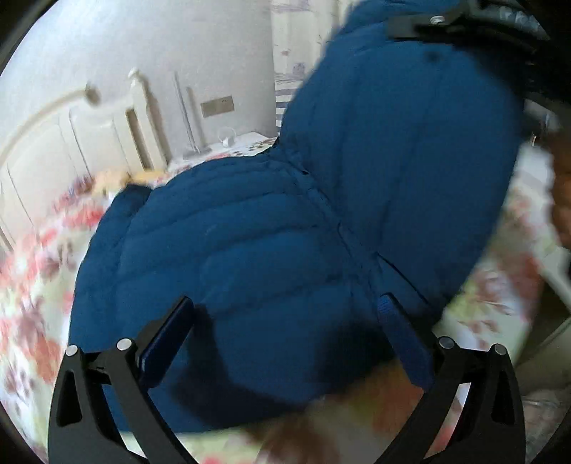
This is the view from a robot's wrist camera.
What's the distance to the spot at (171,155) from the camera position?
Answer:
Close to 40.5 inches.
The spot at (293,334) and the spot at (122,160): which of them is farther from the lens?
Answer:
The spot at (122,160), by depth.
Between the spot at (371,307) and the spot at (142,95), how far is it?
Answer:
That's roughly 47.2 inches.
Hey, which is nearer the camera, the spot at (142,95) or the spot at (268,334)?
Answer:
Closer: the spot at (268,334)
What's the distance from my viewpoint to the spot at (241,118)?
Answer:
The depth is 43.0 inches.
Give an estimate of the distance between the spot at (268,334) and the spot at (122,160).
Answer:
Best guess: 48.8 inches.
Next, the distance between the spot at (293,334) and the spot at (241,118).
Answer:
They're about 49.1 inches apart.
